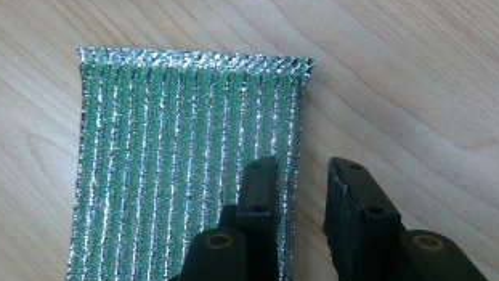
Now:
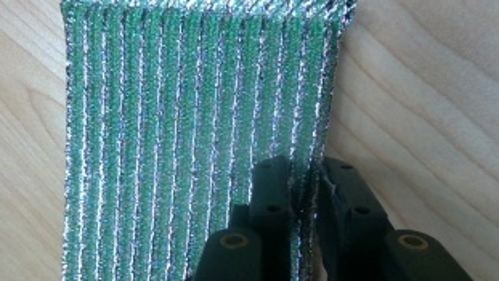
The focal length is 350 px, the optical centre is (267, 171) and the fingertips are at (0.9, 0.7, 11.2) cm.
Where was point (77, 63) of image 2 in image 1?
[92, 110]
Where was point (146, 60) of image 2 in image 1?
[151, 106]
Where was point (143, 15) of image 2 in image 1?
[148, 73]
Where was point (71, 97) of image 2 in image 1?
[84, 138]
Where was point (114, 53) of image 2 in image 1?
[124, 102]
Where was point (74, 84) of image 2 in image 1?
[87, 127]
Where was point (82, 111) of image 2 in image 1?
[93, 149]
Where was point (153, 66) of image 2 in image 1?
[156, 111]
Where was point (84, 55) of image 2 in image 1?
[98, 104]
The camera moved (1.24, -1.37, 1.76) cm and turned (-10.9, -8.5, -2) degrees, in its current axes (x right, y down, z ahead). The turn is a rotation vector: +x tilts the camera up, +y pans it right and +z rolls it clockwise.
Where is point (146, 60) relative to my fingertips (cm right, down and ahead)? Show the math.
Same point in image 1: (151, 106)
Lens distortion: small
Without the rotation = (151, 106) rotated by (10.9, 8.5, 2) degrees = (205, 34)
Shift in x = 205 - 146 = 59 px
Pixels from centre = 205 - 267 = -62 px
Depth = (focal length * move right - pixels from centre * move ahead) / shift = (350 * 1.24 - (-62) * 1.76) / 59 = (434 - (-109.12)) / 59 = 543.12 / 59 = 9.2 cm
Right of the camera = (x - centre x) * depth / focal length = (146 - 267) * 9.2 / 350 = -3.2 cm
Down from the camera = (y - centre y) * depth / focal length = (60 - 171) * 9.2 / 350 = -2.9 cm
From the fingertips = (right, down, depth) - fingertips = (-3.2, -2.9, 9.2) - (0.9, 0.7, 11.2) = (-4.1, -3.6, -2.0) cm
Between the fingers? no
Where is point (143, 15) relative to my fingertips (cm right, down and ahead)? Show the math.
Same point in image 1: (148, 73)
Lens distortion: small
Without the rotation = (148, 73) rotated by (10.9, 8.5, 2) degrees = (202, -2)
Shift in x = 202 - 143 = 59 px
Pixels from centre = 202 - 267 = -65 px
Depth = (focal length * move right - pixels from centre * move ahead) / shift = (350 * 1.24 - (-65) * 1.76) / 59 = (434 - (-114.4)) / 59 = 548.4 / 59 = 9.3 cm
Right of the camera = (x - centre x) * depth / focal length = (143 - 267) * 9.3 / 350 = -3.3 cm
Down from the camera = (y - centre y) * depth / focal length = (15 - 171) * 9.3 / 350 = -4.1 cm
From the fingertips = (right, down, depth) - fingertips = (-3.3, -4.1, 9.3) - (0.9, 0.7, 11.2) = (-4.2, -4.8, -1.9) cm
Between the fingers? no
